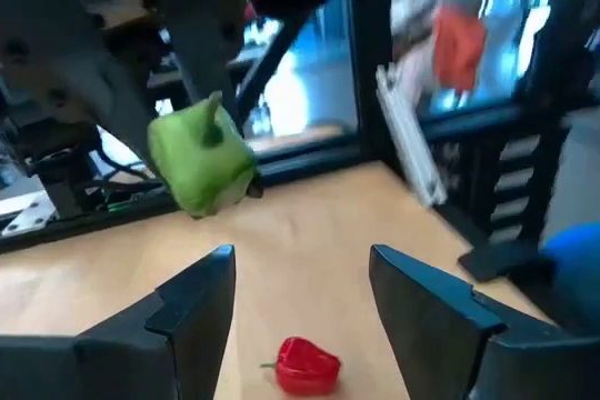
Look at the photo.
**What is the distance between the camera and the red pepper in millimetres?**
193mm

